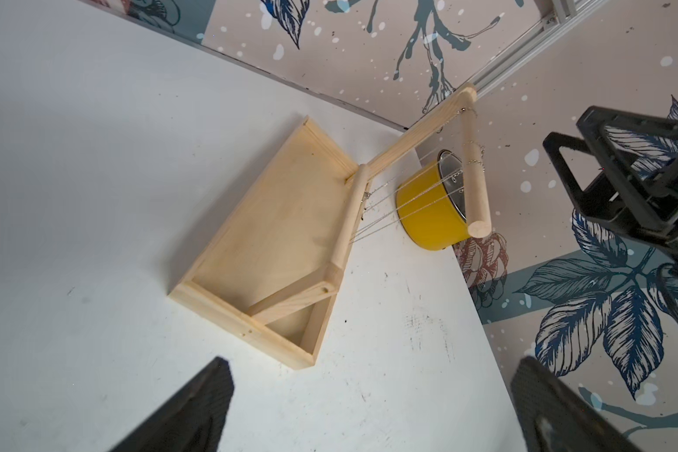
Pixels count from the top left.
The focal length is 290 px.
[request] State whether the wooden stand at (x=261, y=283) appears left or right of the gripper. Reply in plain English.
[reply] The wooden stand at (x=261, y=283)? left.
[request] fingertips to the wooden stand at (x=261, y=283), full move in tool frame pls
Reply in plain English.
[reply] You'd move 126 millimeters left, 140 millimeters down and 200 millimeters forward.
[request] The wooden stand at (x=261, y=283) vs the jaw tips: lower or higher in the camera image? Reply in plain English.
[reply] The wooden stand at (x=261, y=283) is higher in the camera image.
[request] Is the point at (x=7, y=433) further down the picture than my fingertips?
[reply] Yes.
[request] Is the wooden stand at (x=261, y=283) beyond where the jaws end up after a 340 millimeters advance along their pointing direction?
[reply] no
